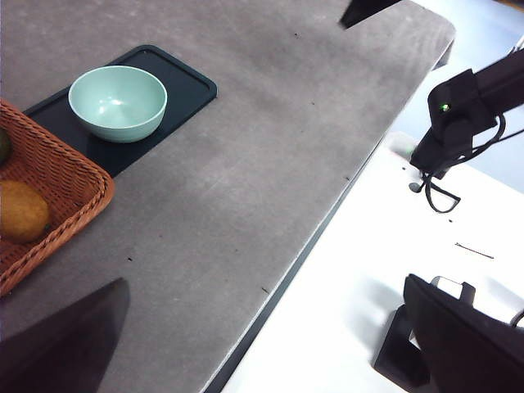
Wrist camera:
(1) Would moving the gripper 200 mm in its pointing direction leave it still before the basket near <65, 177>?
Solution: yes
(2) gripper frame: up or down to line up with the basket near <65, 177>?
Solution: Go down.
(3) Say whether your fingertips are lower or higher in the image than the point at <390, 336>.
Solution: In the image, the fingertips appear higher than the point at <390, 336>.
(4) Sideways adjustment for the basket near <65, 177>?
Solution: Should be 23.5 cm to the left.
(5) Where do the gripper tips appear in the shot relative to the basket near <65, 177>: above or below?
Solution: In the shot, the gripper tips are below the basket near <65, 177>.
